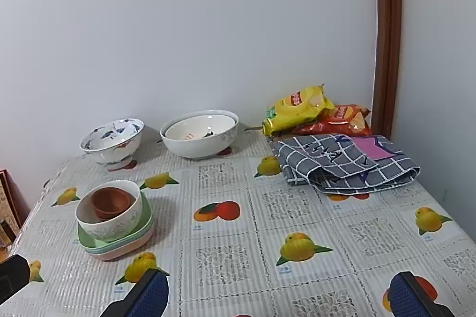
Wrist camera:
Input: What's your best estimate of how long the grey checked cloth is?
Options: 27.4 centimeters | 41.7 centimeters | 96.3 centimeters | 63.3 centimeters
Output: 27.4 centimeters
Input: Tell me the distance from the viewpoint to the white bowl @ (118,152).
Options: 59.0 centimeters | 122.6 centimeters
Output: 59.0 centimeters
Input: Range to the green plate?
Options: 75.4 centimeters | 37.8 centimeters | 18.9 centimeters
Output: 37.8 centimeters
